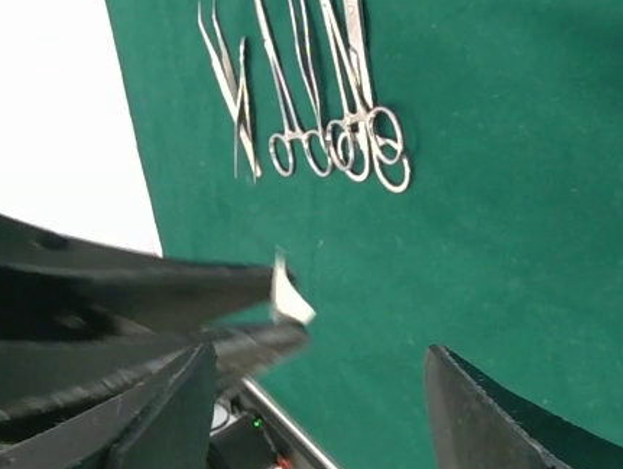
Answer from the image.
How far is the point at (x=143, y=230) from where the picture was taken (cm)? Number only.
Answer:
73.1
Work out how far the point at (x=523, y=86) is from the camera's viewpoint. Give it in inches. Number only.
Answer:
8.6
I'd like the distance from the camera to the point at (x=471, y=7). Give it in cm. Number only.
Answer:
22.4
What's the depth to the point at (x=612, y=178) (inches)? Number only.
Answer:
7.9
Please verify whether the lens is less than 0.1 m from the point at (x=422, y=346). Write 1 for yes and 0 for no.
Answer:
0
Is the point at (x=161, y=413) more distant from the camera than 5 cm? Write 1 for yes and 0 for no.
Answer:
1
